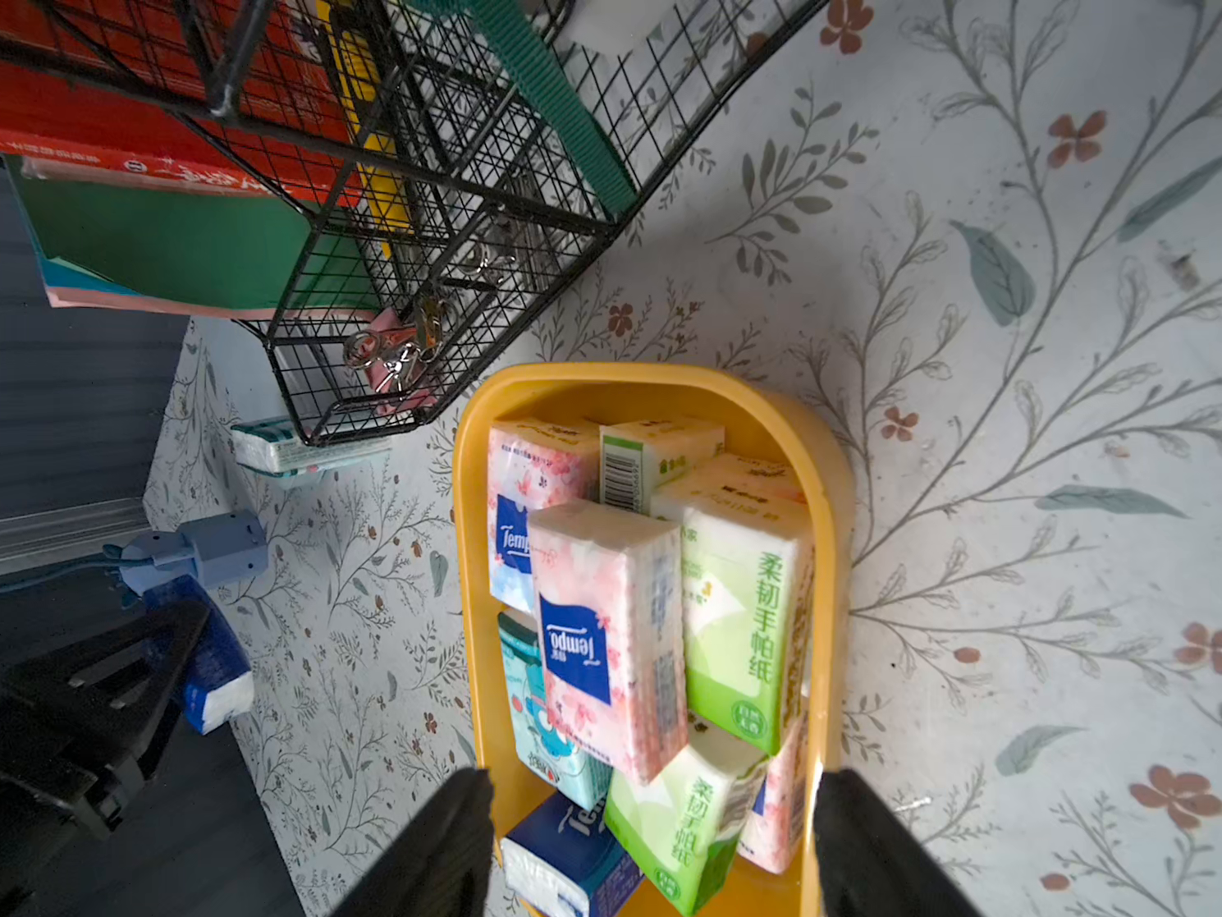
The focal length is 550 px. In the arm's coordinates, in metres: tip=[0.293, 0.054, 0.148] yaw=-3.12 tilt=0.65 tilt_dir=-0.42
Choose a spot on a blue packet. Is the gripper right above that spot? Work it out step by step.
Blue packet: at (206, 674)
Going straight down, the gripper lands at: (815, 628)
Offset right in the picture ≈ -0.317 m
Offset up in the picture ≈ -0.092 m
Picture right, in the arm's axes = (cos(yaw), sin(yaw)) = (cos(-3.12), sin(-3.12)) = (-1.000, -0.022)
Picture up, in the arm's axes = (-sin(yaw), cos(yaw)) = (0.022, -1.000)
Move = offset right · picture right + offset up · picture up = -0.317 · (-1.000, -0.022) + (-0.092) · (0.022, -1.000) = (0.315, 0.099) m
Goal = tip + move = (0.293, 0.054) + (0.315, 0.099) = (0.608, 0.153) m
Distance to move = √(0.315² + 0.099²) = 0.330 m
Lined up (within 0.02 m)? 0.330 ≥ 0.02, so no
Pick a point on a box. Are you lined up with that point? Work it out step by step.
Box: at (835, 512)
Going straight down, the gripper lands at: (815, 628)
Offset right in the picture ≈ 0.003 m
Offset up in the picture ≈ 0.030 m
Picture right, in the arm's axes = (cos(yaw), sin(yaw)) = (cos(-3.12), sin(-3.12)) = (-1.000, -0.022)
Picture up, in the arm's axes = (-sin(yaw), cos(yaw)) = (0.022, -1.000)
Move = offset right · picture right + offset up · picture up = 0.003 · (-1.000, -0.022) + 0.030 · (0.022, -1.000) = (-0.002, -0.030) m
Goal = tip + move = (0.293, 0.054) + (-0.002, -0.030) = (0.291, 0.024) m
Distance to move = √((-0.002)² + (-0.030)²) = 0.030 m
Lined up (within 0.02 m)? 0.030 ≥ 0.02, so no
